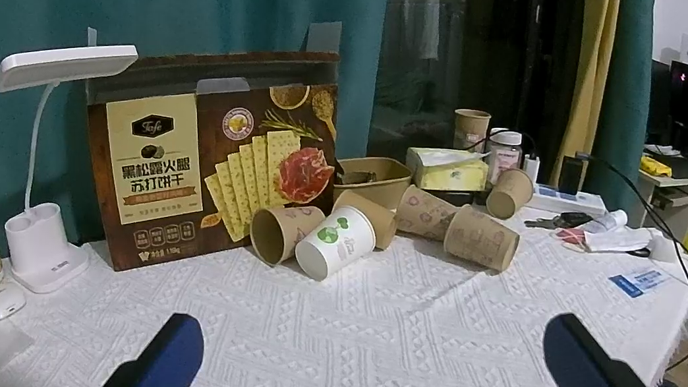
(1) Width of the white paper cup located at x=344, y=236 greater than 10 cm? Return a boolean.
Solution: false
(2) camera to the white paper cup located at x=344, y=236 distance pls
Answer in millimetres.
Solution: approx. 486 mm
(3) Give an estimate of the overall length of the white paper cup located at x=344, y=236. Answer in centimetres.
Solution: approx. 10.0 cm
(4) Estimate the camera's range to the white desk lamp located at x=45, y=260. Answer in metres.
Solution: approx. 0.391 m
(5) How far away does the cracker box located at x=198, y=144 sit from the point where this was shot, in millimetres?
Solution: approx. 454 mm
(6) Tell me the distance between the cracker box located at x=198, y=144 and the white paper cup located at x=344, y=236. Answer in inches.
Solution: approx. 8.3 in
